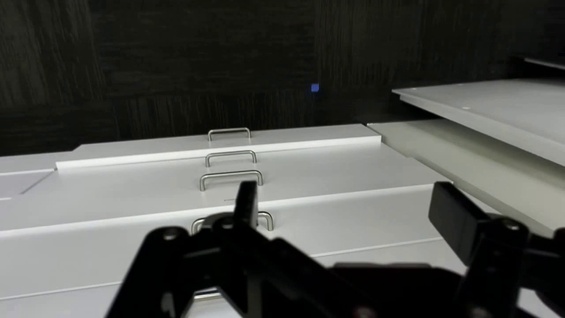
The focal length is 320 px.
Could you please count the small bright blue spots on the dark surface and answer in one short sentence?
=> There is one small bright blue spot.
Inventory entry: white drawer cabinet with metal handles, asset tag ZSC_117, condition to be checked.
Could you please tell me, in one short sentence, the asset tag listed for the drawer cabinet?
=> The asset tag is ZSC_117.
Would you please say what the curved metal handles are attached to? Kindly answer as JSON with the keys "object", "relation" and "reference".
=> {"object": "metal handles", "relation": "on", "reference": "white drawers"}
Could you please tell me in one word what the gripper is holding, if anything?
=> Nothing
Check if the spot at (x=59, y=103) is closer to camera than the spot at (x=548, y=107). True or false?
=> false
